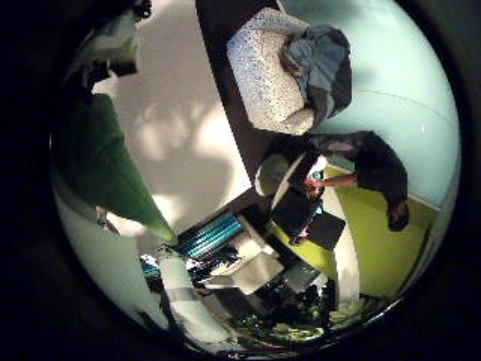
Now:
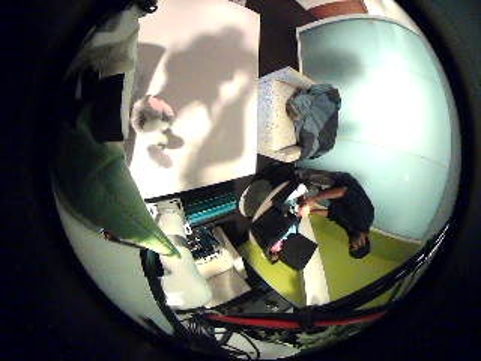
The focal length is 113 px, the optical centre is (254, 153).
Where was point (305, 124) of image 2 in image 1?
[311, 78]
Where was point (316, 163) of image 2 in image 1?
[332, 124]
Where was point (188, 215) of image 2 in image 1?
[186, 253]
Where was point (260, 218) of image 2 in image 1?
[280, 203]
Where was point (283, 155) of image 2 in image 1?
[291, 126]
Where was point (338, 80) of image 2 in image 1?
[335, 21]
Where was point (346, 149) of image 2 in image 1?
[362, 102]
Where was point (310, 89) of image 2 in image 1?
[305, 32]
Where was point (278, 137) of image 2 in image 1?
[280, 103]
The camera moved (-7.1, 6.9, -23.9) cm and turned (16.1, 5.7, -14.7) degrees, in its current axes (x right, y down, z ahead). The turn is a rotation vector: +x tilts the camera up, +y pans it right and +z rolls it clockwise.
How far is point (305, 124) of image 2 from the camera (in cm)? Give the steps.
In image 1: (311, 78)
Lens distortion: too large to triangulate
Estimated depth ≈ 113.7 cm
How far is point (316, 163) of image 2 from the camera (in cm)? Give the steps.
In image 1: (332, 124)
Lens distortion: too large to triangulate
Estimated depth ≈ 188.0 cm
